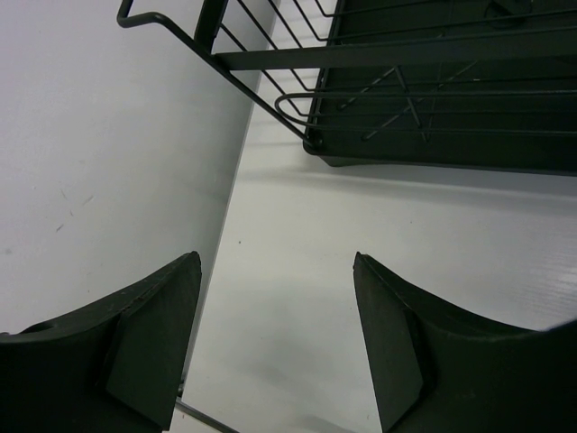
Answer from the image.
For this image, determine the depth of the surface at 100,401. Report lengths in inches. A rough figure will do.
3 in
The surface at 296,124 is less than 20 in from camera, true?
Yes
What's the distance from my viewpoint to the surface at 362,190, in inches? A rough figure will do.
14 in
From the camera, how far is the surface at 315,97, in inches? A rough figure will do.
13 in
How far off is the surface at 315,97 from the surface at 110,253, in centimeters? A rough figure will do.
28 cm
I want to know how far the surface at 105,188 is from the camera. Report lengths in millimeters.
381 mm
